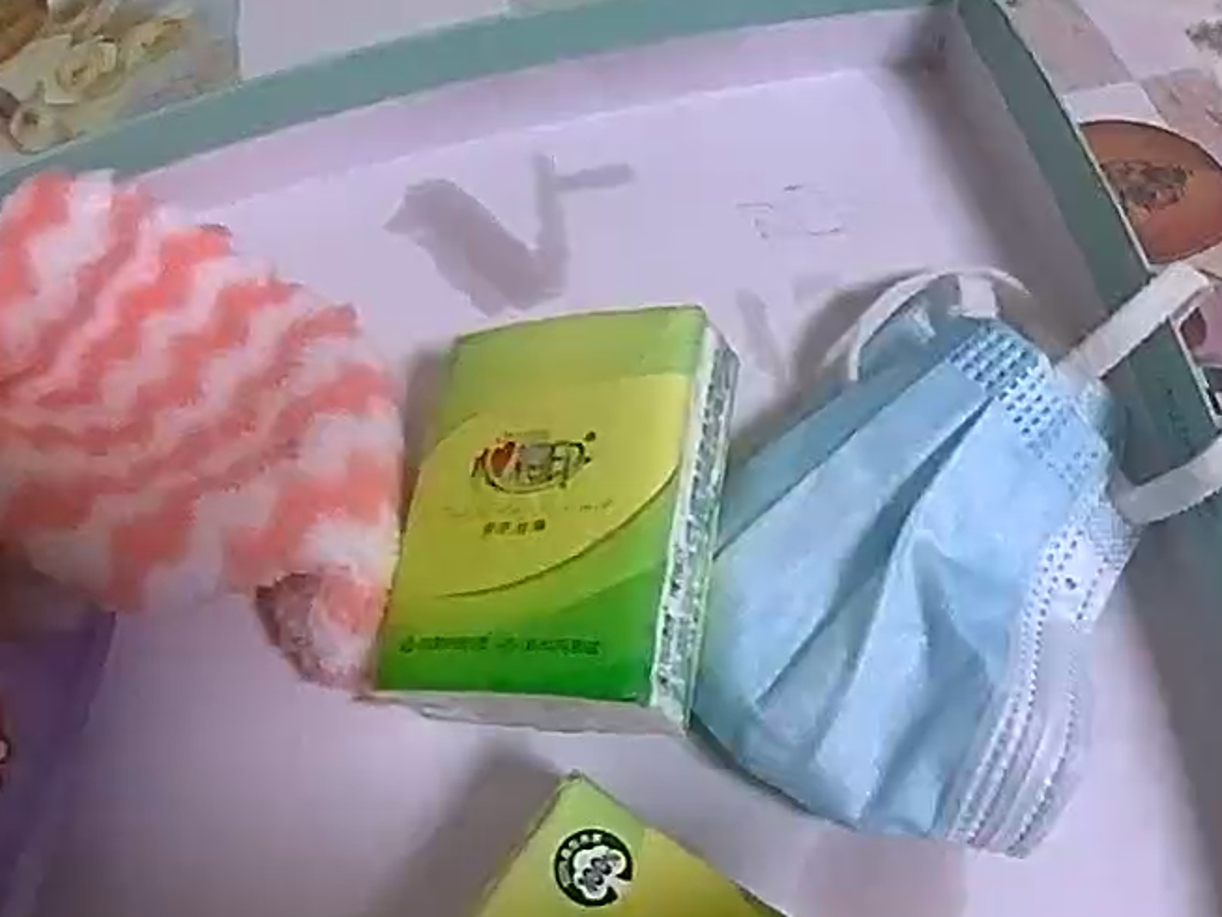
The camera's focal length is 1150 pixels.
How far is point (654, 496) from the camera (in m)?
0.17
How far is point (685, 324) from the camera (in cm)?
17.4
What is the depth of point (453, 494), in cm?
17.7
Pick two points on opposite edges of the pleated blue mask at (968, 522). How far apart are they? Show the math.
Real size ~ 6.1 cm
Edges: (788, 426), (1106, 596)
Apparent size = sqrt((1106 - 788)**2 + (596 - 426)**2) = 361 px
